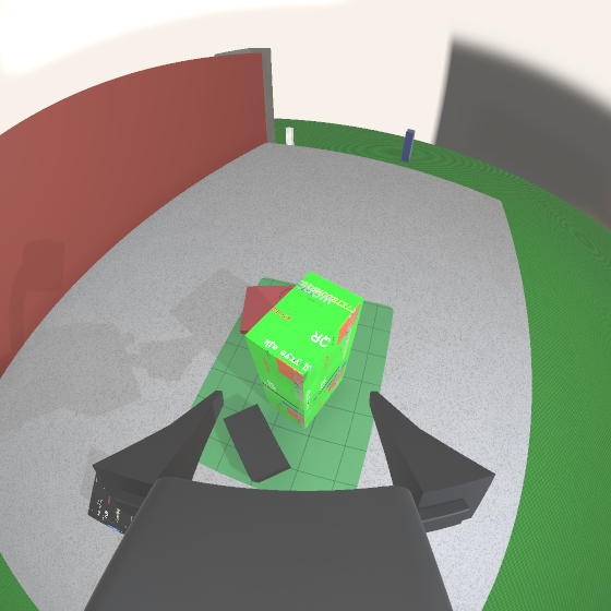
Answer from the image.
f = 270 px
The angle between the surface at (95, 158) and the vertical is 0°.
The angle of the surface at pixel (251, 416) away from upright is 90°.
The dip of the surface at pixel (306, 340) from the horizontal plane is 0°.
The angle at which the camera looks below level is 51°.
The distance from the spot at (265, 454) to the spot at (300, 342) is 16 centimetres.
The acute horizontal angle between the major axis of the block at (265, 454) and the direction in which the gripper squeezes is 61°.
